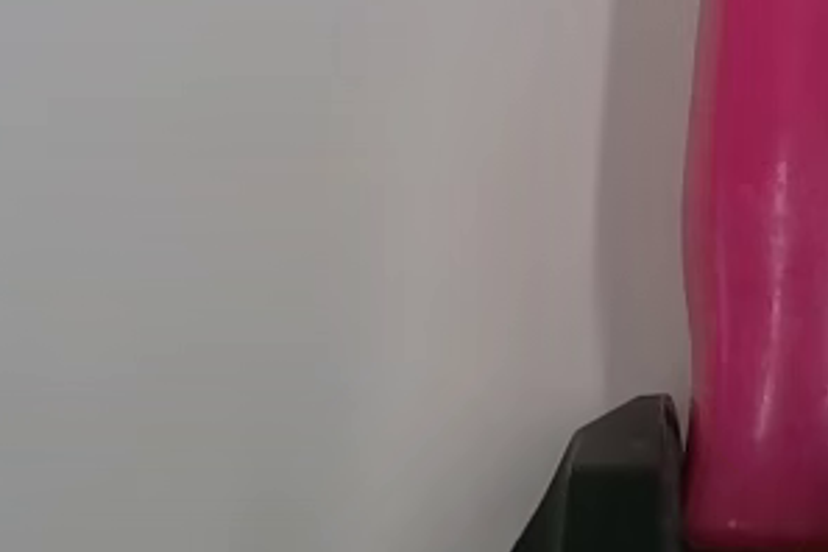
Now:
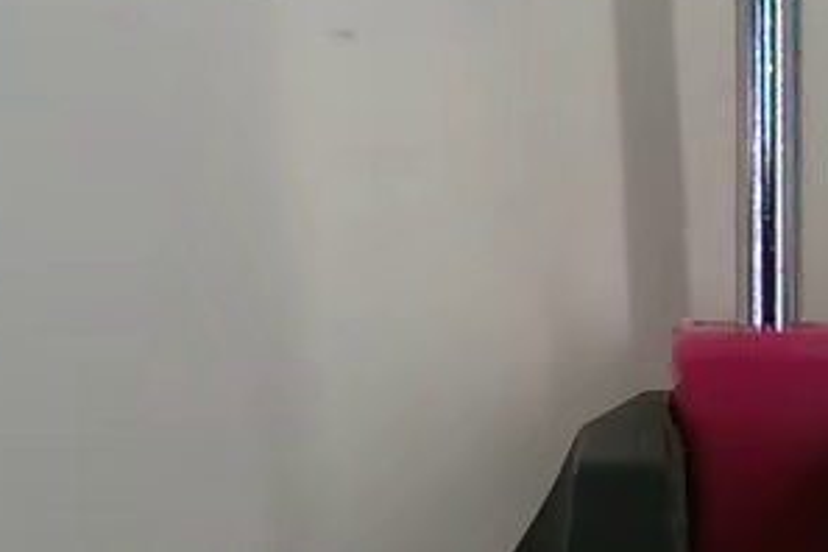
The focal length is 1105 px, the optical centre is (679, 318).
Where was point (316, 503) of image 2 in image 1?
out of view
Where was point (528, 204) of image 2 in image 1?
out of view
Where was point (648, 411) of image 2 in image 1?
on the gripper
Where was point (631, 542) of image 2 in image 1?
on the gripper
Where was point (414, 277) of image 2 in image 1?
out of view
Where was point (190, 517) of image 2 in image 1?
out of view
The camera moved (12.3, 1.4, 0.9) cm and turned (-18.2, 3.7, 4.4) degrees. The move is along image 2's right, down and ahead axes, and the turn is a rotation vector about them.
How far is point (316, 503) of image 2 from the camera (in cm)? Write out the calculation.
In image 1: out of view, so can't triangulate
Estimated depth: about 10.6 cm
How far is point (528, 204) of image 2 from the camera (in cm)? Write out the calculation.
In image 1: out of view, so can't triangulate
Estimated depth: about 10.9 cm
